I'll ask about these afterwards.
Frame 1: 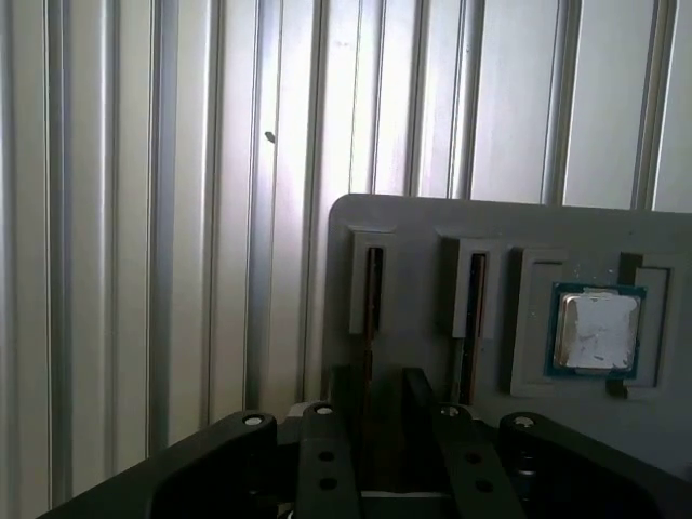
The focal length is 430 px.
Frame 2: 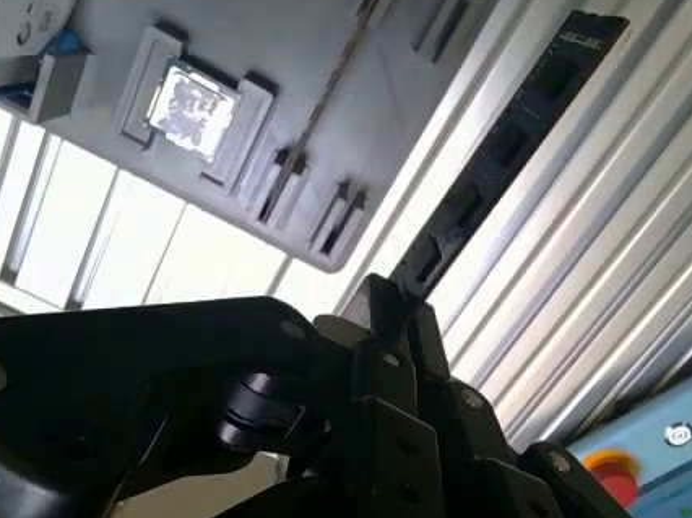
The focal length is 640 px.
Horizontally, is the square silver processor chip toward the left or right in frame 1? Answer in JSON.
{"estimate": "right"}
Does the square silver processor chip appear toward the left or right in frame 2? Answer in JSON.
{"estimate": "left"}
